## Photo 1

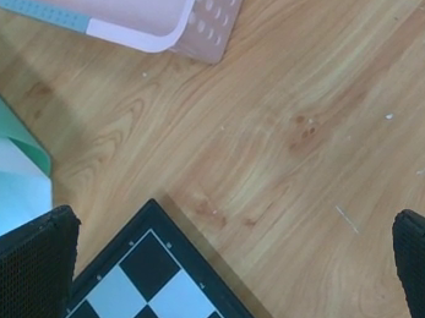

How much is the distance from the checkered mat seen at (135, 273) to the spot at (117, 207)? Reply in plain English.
They're about 2.3 inches apart.
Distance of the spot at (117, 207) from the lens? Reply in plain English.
That's 15.9 inches.
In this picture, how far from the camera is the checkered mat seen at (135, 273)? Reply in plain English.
Close to 14.5 inches.
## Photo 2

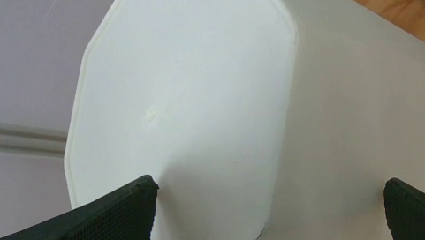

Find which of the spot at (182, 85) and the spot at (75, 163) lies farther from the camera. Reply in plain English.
It's the spot at (75, 163).
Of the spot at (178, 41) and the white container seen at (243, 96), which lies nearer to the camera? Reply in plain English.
Looks like the white container seen at (243, 96).
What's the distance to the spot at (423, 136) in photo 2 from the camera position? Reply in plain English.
Depth: 6.4 inches.
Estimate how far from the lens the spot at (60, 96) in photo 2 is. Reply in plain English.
Around 22.3 inches.
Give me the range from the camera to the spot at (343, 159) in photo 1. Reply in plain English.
It's about 13.5 inches away.
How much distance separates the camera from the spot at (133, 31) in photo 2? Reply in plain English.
I'd estimate 7.1 inches.
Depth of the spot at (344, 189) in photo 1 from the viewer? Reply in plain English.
Around 13.4 inches.
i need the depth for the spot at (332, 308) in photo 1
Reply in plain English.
Around 13.2 inches.
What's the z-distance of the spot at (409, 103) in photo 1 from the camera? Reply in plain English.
The depth is 12.9 inches.
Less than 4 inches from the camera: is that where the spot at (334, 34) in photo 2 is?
no
